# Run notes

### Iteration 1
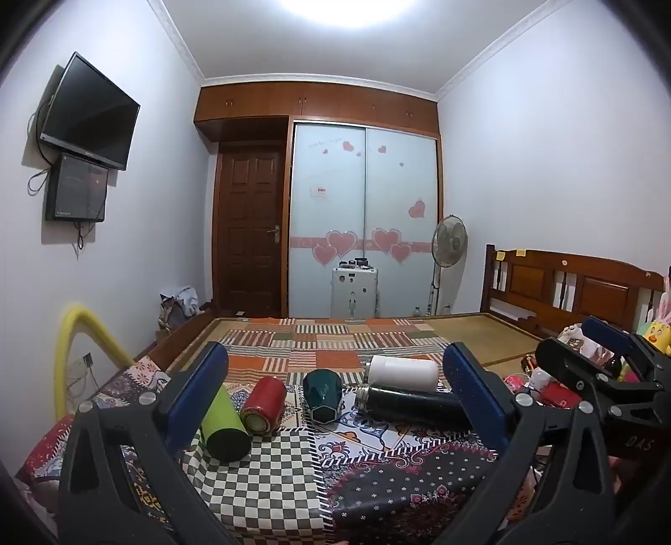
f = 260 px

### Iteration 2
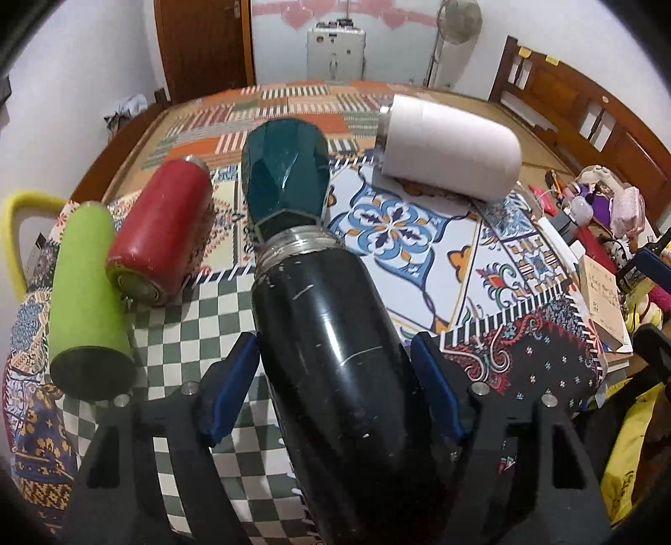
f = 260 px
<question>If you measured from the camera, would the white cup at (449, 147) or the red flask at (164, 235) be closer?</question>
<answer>red flask</answer>
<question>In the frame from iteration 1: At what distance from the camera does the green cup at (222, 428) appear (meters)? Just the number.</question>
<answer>0.27</answer>
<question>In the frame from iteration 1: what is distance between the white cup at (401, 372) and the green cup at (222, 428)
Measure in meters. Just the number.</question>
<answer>0.32</answer>
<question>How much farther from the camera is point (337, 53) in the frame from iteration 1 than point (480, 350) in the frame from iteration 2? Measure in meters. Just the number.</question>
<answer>1.54</answer>
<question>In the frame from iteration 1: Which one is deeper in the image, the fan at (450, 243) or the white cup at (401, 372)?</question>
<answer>fan</answer>
